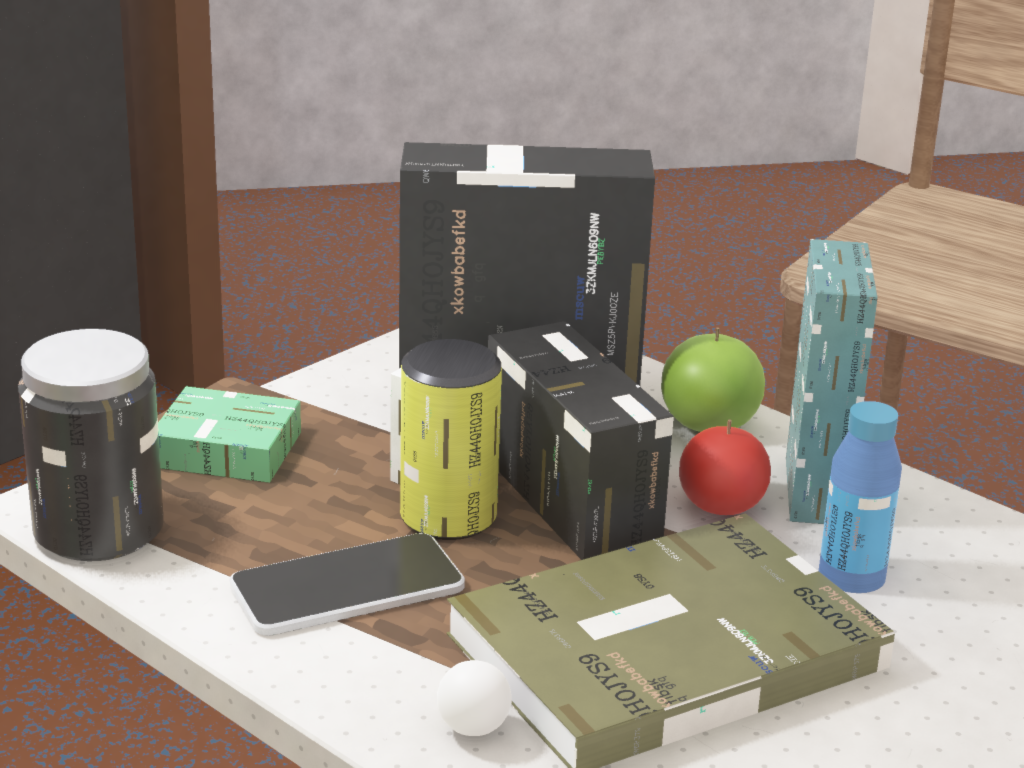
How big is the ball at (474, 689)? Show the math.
Real size ≈ 4.2 cm
Edge pixels: (474, 660), (474, 735)
Apparent size = 735 − 660 = 75 px
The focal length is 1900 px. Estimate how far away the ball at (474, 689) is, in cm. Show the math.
Distance from the camera = focal length × real size / apparent size = 1900 × 4.2 / 75 = 106.4 cm
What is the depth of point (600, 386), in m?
1.268
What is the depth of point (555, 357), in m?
1.304
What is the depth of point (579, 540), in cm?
125.6
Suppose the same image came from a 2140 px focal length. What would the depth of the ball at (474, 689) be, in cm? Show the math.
Distance from the camera = focal length × real size / apparent size = 2140 × 4.2 / 75 = 119.8 cm
